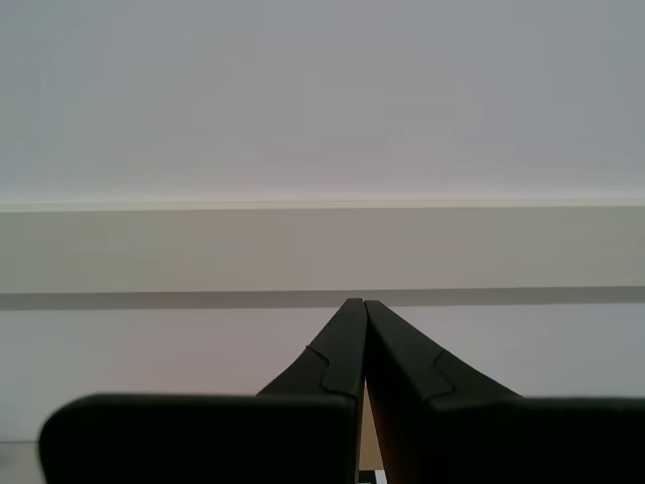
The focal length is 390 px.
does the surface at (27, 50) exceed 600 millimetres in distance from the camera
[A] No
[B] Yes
A
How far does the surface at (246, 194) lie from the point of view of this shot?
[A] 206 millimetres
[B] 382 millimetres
B
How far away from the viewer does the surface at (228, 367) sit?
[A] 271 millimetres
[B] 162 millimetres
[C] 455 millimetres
C
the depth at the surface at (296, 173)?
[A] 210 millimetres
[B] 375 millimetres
B
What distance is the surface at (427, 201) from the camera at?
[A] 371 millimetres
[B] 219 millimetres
A
